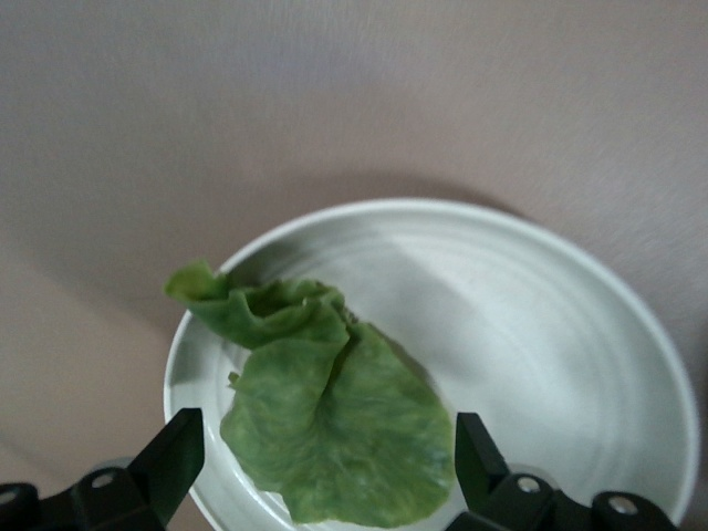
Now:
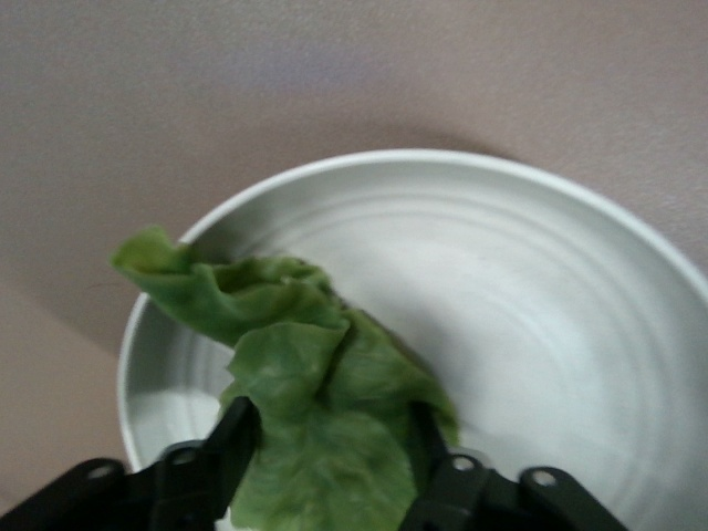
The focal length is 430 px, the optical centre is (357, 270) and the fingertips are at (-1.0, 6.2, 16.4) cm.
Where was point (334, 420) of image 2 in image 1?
[344, 416]
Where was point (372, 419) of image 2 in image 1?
[376, 417]
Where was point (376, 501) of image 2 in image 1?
[379, 486]
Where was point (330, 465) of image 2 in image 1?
[340, 453]
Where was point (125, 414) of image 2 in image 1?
[169, 401]
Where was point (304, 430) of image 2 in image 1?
[313, 424]
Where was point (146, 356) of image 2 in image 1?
[187, 355]
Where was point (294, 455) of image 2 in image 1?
[304, 442]
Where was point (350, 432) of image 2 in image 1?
[357, 426]
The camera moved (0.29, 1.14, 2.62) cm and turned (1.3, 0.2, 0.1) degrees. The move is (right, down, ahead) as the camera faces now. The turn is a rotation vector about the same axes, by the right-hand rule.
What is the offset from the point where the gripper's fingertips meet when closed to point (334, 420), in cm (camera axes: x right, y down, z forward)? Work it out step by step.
Match in image 1: (344, 416)
Lens distortion: small
With the camera's turn undone = (344, 416) rotated by (-1.3, -0.2, -0.1) degrees = (343, 427)
Parallax in x = 343 - 334 = 9 px, too small to triangulate
Depth by eye ≈ 14.7 cm
Right of the camera = (x - centre x) * depth / focal length = (334 - 357) * 14.7 / 430 = -0.8 cm
Down from the camera = (y - centre y) * depth / focal length = (420 - 270) * 14.7 / 430 = 5.1 cm
From the fingertips = (right, down, depth) - fingertips = (-0.8, 5.1, 14.7) - (-1.0, 6.2, 16.4) = (0.2, -1.1, -1.7) cm
Is that point where the fingertips would close? maybe
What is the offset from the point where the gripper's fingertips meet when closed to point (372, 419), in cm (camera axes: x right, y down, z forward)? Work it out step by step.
Match in image 1: (376, 417)
Lens distortion: small
With the camera's turn undone = (376, 417) rotated by (-1.3, -0.2, -0.1) degrees = (375, 428)
Parallax in y = 428 - 419 = 9 px, too small to triangulate
Depth by eye ≈ 14.5 cm
Right of the camera = (x - centre x) * depth / focal length = (372 - 357) * 14.5 / 430 = 0.5 cm
Down from the camera = (y - centre y) * depth / focal length = (419 - 270) * 14.5 / 430 = 5.0 cm
From the fingertips = (right, down, depth) - fingertips = (0.5, 5.0, 14.5) - (-1.0, 6.2, 16.4) = (1.5, -1.2, -1.9) cm
Is that point where the fingertips would close? maybe
